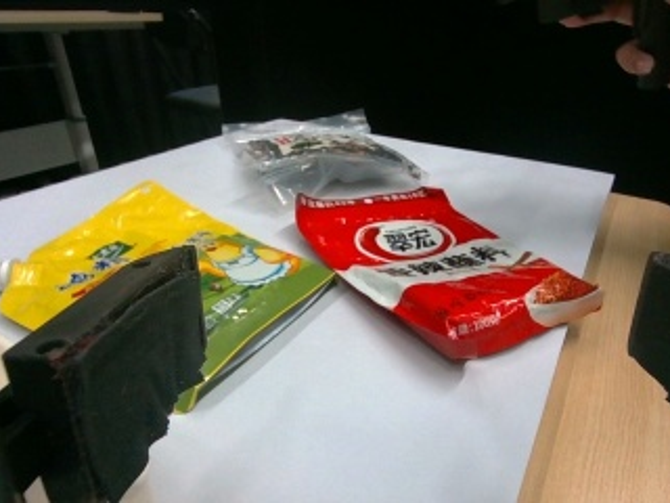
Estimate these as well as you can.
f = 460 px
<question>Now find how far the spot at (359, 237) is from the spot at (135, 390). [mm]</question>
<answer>about 299 mm</answer>
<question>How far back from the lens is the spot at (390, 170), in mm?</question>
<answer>about 455 mm</answer>
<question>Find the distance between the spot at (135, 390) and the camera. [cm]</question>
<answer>about 7.0 cm</answer>
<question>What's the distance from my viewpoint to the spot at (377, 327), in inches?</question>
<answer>about 10.9 in</answer>
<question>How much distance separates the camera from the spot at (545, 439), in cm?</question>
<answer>about 22.4 cm</answer>
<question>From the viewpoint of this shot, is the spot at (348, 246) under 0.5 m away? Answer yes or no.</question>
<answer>yes</answer>
